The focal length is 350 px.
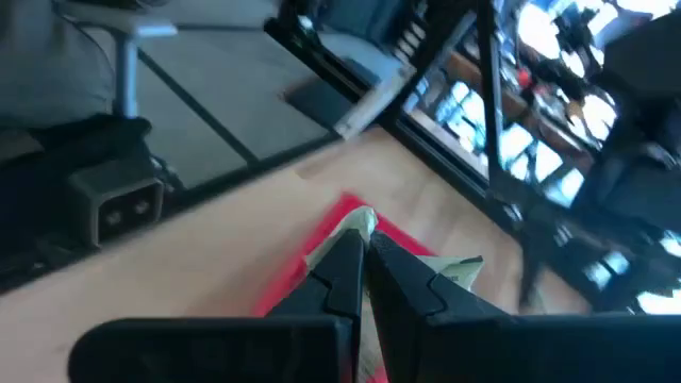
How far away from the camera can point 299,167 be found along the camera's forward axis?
389 millimetres

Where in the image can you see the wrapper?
(362, 222)

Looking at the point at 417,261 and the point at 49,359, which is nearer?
the point at 417,261

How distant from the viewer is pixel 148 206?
227mm

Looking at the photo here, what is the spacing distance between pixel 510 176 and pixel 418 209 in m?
0.175

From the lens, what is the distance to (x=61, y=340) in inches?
7.15

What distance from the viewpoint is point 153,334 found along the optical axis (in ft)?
0.110

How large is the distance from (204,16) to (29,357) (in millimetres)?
2796

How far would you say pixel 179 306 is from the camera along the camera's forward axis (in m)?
0.223

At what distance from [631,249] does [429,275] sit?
10.43 inches

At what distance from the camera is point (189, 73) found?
1.869 m

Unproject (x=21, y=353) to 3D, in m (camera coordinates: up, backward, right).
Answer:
(-0.081, -0.171, -0.157)

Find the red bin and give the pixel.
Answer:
[341,217]

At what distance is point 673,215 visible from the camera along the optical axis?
0.223 meters

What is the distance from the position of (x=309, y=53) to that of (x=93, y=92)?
0.330 m

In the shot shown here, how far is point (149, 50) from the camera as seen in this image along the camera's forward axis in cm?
185.4

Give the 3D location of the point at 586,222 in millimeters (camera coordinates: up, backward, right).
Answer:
(-25, -265, 192)

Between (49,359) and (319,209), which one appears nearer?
(49,359)

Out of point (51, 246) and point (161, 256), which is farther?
point (161, 256)
